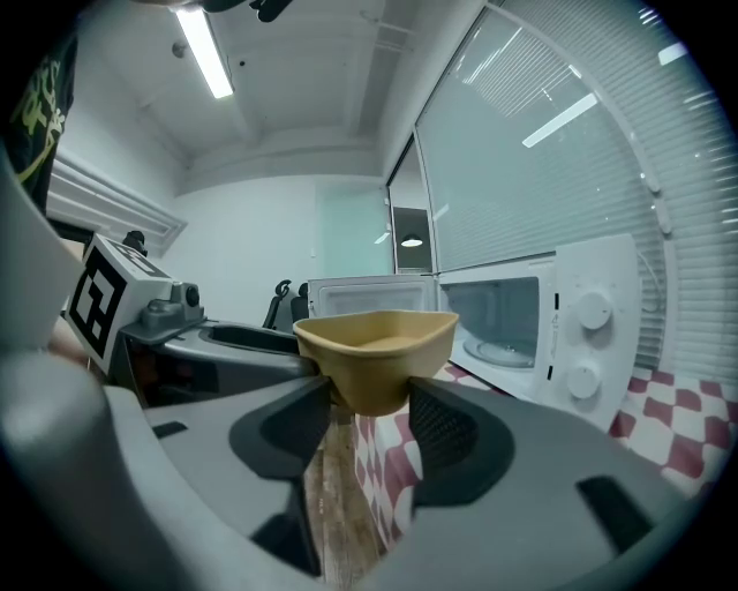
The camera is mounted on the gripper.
How far away does pixel column 426, row 245 sit from the point where this was shot (centimetres)? Leave out the unit. Answer: 209
Is pixel column 396, row 131 further away from the camera than pixel column 332, row 162? Answer: No.
Find the distance between pixel column 337, row 269 and the camera. (in centimetres) Leave out the unit. Answer: 191
Who's closer to the camera, pixel column 265, row 301 or pixel column 517, row 210? Answer: pixel column 517, row 210
